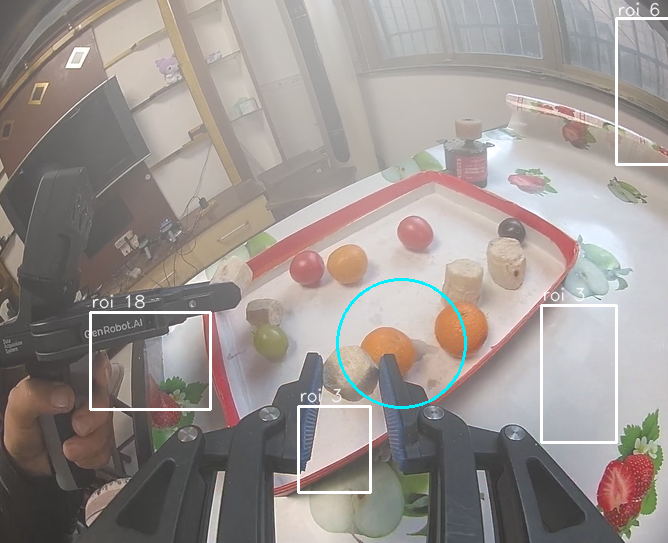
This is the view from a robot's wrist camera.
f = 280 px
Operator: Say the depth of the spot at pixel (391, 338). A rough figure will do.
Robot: 16 centimeters
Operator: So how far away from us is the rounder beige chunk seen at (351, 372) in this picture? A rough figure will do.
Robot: 12 centimeters
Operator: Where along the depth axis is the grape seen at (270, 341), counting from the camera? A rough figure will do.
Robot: 20 centimeters
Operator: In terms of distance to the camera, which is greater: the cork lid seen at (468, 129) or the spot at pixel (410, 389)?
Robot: The cork lid seen at (468, 129)
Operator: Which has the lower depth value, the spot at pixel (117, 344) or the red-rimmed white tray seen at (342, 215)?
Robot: The spot at pixel (117, 344)
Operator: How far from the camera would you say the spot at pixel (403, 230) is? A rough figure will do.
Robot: 24 centimeters
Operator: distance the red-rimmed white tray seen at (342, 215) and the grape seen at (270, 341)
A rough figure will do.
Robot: 15 centimeters
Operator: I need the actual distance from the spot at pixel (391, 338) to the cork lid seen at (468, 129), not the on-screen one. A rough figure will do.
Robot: 26 centimeters
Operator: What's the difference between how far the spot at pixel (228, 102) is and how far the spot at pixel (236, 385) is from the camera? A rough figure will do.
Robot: 140 centimeters
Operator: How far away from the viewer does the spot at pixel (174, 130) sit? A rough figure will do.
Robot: 150 centimeters
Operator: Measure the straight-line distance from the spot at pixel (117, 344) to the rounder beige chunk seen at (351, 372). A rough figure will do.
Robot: 11 centimeters
